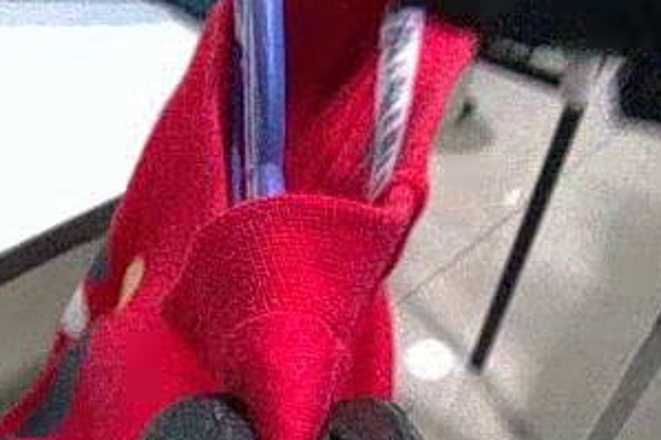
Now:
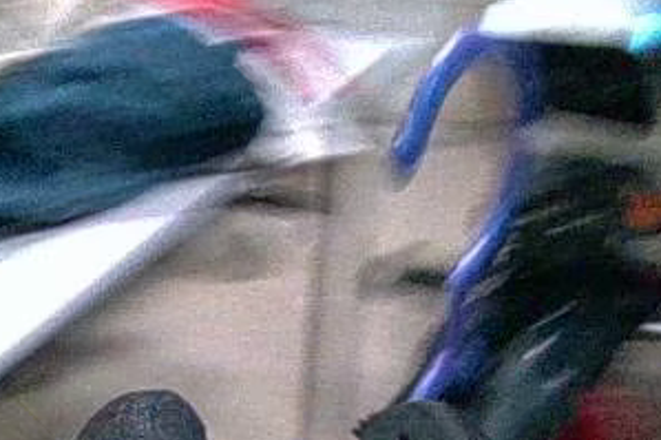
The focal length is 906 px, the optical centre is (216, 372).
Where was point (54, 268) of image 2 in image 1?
hidden
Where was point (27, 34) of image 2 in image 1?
out of view
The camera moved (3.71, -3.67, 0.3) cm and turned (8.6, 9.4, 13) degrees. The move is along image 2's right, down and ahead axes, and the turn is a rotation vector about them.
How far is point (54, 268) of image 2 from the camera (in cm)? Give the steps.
In image 1: hidden, so can't triangulate
Depth by eye ≈ 52.4 cm
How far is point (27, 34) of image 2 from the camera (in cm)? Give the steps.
In image 1: out of view, so can't triangulate
Depth by eye ≈ 71.5 cm
